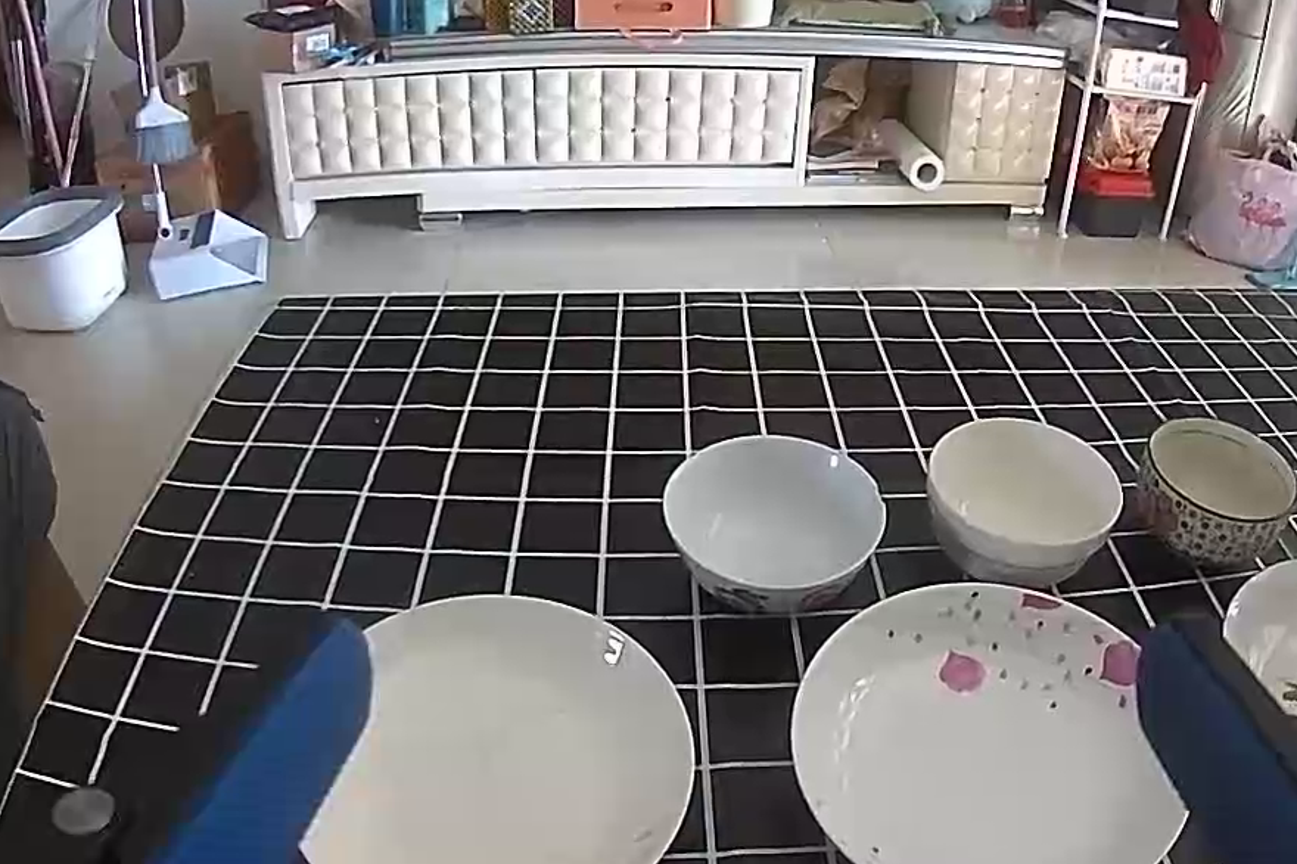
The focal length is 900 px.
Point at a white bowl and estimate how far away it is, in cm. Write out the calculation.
Position in the image: (771, 521)
Endpoints: (683, 557), (872, 482)
Apparent span = √((872 - 683)² + (557 - 482)²) = 203 px
Real span ≈ 10.8 cm
Depth = focal length × real span / apparent span = 900 × 10.8 / 203 = 47.9 cm
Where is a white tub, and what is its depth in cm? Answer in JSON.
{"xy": [58, 261], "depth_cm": 131.5}
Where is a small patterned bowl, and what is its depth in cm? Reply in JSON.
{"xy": [1213, 488], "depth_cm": 50.4}
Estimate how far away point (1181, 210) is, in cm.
203.3
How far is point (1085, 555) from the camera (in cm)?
44.0
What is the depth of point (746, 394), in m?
0.633
